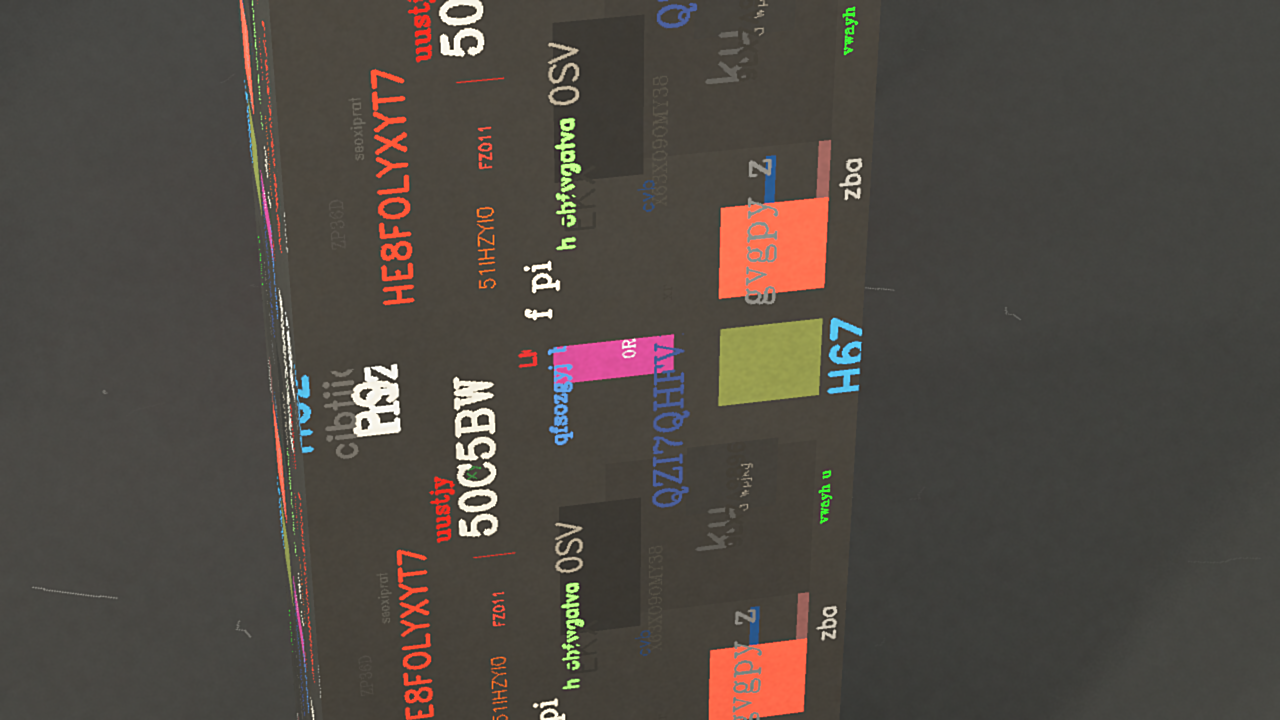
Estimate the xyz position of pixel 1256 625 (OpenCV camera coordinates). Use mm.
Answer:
(105, 45, 514)

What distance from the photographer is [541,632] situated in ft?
1.276

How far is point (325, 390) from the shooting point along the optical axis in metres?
0.361

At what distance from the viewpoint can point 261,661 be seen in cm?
50.5

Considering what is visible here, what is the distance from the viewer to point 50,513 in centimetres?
53.8

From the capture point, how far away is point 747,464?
380mm

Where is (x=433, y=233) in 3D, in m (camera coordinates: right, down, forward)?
(-0.024, -0.015, 0.351)

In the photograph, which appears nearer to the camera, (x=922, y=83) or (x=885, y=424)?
(x=885, y=424)

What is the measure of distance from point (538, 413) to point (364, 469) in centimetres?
2.2

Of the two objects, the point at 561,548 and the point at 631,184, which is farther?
the point at 561,548

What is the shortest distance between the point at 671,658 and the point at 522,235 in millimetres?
71

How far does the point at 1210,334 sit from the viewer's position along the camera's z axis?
58.5cm

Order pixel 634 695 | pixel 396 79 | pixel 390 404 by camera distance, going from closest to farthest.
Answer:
pixel 396 79 → pixel 390 404 → pixel 634 695

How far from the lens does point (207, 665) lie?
50.4 centimetres

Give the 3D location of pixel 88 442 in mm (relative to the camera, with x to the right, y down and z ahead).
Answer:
(-102, 15, 555)

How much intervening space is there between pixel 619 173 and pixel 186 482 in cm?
21.5

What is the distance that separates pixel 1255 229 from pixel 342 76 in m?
0.322

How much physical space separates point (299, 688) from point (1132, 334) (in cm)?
20.2

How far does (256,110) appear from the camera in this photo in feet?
1.278

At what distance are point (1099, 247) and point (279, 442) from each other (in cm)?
23.2

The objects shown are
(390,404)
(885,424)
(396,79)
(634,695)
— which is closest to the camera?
(396,79)

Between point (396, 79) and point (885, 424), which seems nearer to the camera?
point (396, 79)

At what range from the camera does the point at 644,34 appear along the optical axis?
0.341 meters
